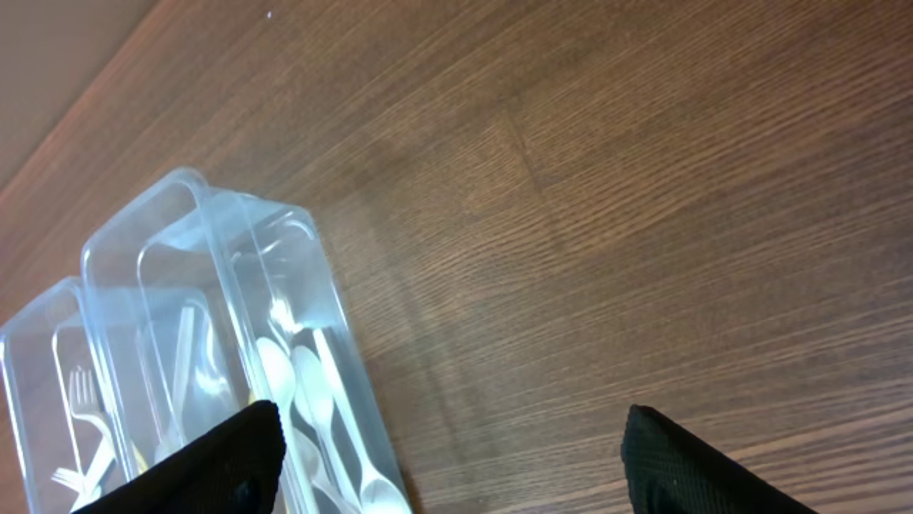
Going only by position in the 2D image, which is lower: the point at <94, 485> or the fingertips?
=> The point at <94, 485> is lower in the 2D image.
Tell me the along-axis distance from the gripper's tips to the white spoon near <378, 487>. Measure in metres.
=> About 0.143 metres, forward only.
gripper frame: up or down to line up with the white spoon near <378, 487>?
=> Move down.
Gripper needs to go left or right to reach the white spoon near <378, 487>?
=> Hmm, left.
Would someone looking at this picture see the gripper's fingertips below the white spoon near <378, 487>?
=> No.
